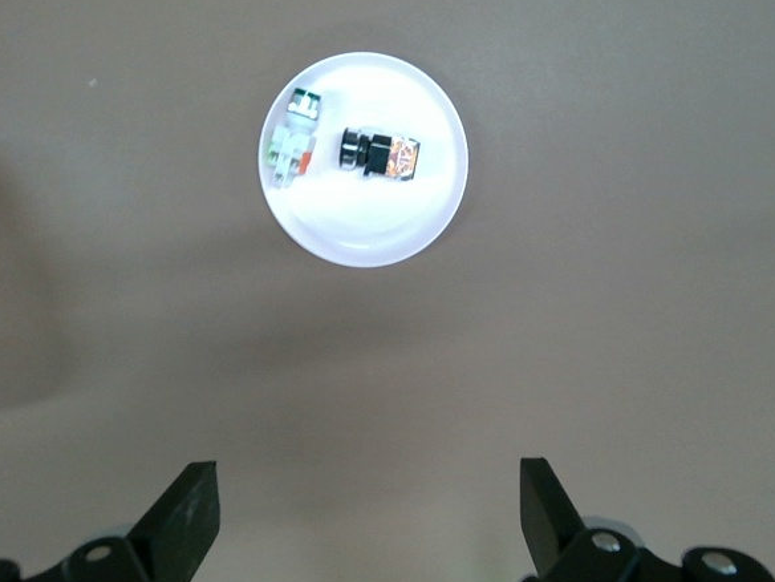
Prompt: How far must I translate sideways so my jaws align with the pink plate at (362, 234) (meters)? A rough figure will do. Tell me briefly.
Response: Approximately 0.02 meters left.

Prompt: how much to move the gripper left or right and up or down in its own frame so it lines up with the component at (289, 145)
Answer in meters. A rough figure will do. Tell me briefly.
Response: It's 0.08 meters left and 0.14 meters up.

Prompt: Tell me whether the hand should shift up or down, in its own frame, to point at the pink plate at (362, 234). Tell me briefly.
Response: Move the gripper up.

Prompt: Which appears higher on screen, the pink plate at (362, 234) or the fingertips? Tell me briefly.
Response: The pink plate at (362, 234) is higher in the picture.

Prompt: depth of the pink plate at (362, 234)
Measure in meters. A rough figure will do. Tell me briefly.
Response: The depth is 0.48 meters.

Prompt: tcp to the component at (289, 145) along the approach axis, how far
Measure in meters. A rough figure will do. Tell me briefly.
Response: Roughly 0.29 meters.

